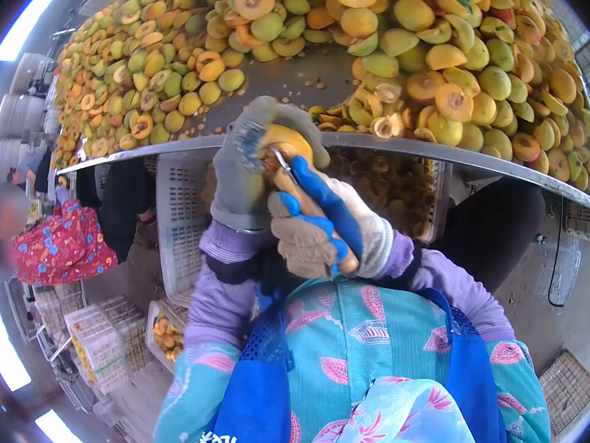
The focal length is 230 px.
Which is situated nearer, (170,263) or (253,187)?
(253,187)

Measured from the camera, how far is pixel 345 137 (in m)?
0.31

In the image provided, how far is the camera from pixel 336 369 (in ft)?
0.57

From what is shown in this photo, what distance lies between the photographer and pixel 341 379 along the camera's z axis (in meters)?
0.16

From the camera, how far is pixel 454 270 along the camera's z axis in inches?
8.90

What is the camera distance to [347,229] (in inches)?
7.91

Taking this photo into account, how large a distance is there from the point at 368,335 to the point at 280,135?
0.21m

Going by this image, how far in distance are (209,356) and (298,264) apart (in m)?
0.16

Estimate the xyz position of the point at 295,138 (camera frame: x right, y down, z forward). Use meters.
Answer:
(0.000, -0.076, 0.201)

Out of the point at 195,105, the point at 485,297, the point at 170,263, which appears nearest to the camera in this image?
the point at 485,297

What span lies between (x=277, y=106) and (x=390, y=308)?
21.9cm

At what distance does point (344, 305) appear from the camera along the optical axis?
22.3 cm

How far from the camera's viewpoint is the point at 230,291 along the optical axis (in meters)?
0.27

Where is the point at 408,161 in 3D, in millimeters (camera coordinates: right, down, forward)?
(270, -144, 483)

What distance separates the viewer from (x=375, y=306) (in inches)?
8.26

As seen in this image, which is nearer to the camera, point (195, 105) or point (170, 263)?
point (195, 105)

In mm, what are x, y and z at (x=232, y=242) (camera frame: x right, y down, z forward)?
(-67, 22, 239)

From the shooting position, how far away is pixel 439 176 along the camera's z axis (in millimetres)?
441

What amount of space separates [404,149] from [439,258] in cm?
15.6

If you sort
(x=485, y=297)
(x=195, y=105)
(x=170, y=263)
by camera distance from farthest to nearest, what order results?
(x=170, y=263)
(x=195, y=105)
(x=485, y=297)

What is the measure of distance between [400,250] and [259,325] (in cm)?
17.2

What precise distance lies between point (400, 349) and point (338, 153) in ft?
1.46

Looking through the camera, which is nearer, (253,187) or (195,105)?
(253,187)
